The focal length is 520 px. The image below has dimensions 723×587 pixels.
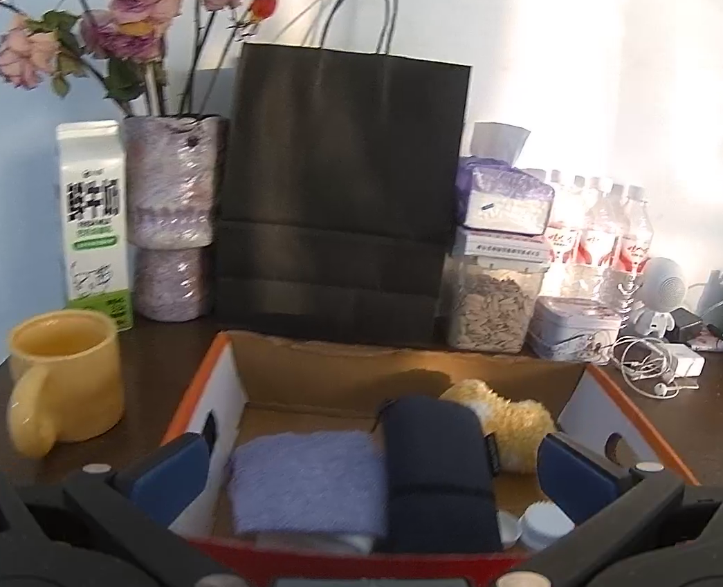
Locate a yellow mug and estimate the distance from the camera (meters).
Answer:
(66, 378), 0.334 meters

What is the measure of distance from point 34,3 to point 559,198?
2.599 feet

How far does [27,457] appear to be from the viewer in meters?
0.33

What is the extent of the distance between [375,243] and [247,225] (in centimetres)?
14.4

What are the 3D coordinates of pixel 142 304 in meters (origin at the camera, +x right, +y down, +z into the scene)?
(-0.268, 0.012, 0.593)

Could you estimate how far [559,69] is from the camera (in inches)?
24.34

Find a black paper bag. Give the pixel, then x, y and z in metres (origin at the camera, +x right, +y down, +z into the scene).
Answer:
[340, 202], at (-0.024, -0.100, 0.560)

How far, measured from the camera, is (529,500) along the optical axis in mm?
357

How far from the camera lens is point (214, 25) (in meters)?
0.58

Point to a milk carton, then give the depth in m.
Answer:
(94, 222), 0.493 m

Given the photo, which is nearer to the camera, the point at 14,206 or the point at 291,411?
the point at 291,411

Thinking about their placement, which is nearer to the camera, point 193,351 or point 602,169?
point 193,351

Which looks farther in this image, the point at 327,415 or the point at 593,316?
the point at 593,316

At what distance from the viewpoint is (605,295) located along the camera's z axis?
68.3 cm

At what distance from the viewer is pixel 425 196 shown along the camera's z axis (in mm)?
553

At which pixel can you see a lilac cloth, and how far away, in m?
(305, 489), 0.280 m

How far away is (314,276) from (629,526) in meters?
0.52

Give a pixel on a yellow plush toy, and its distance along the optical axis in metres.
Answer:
(506,420), 0.372 metres

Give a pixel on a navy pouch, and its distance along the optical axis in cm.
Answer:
[436, 471], 28.7 cm

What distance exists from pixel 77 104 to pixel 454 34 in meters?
0.51

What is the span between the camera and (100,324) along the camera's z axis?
0.40 metres

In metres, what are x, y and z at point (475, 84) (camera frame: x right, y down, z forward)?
(0.147, -0.272, 0.623)

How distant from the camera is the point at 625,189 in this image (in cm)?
65.9
